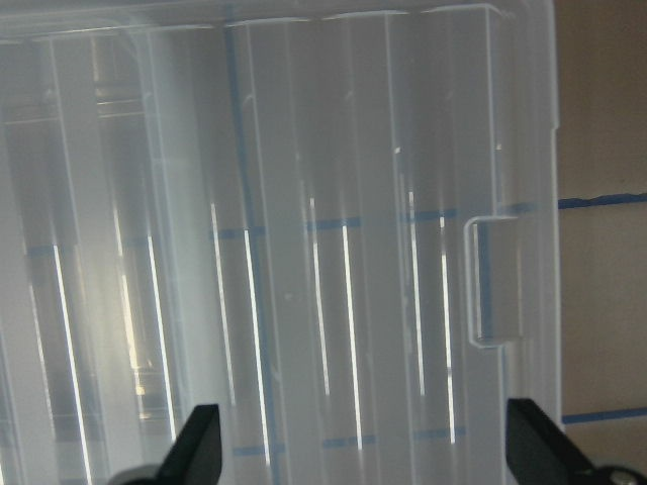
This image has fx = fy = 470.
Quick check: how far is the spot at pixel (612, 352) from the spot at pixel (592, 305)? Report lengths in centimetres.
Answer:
5.8
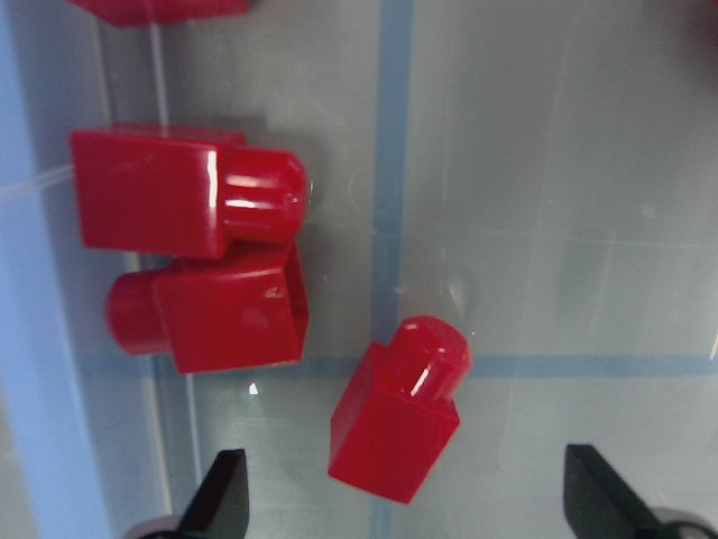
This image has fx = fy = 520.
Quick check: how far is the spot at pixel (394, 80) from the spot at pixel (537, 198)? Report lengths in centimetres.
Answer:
6.2
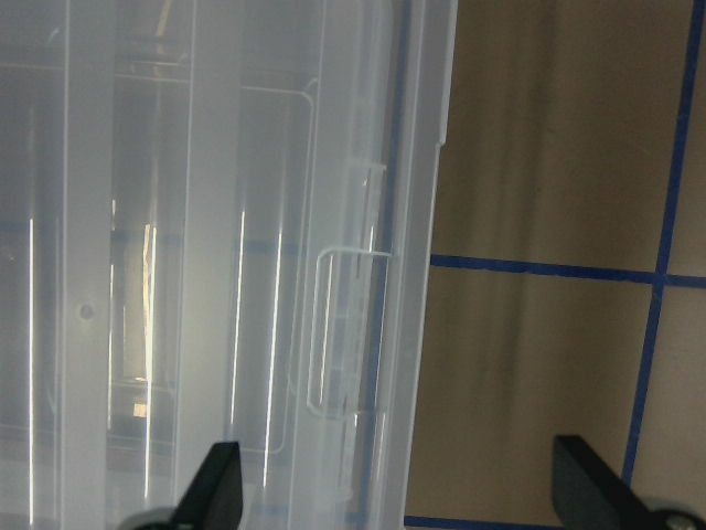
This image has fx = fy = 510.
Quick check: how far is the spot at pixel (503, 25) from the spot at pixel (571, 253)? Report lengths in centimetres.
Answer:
19.4
